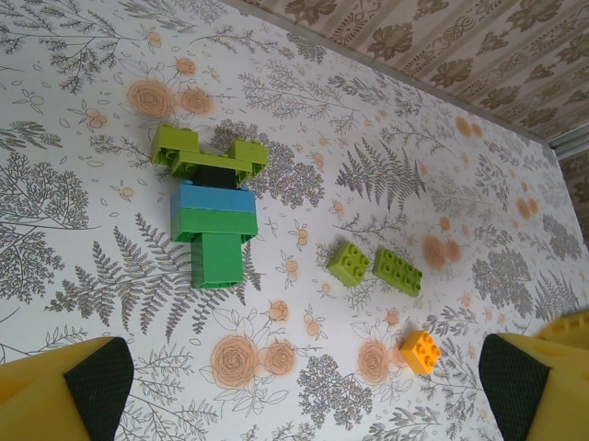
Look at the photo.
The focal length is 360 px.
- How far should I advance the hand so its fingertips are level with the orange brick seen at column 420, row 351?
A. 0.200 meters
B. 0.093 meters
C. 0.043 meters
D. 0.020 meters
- A.
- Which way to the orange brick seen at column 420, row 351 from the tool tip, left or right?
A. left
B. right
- B.
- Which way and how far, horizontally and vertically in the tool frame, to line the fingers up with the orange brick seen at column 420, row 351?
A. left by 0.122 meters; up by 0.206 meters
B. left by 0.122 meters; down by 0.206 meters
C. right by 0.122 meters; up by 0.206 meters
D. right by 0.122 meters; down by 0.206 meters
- D.
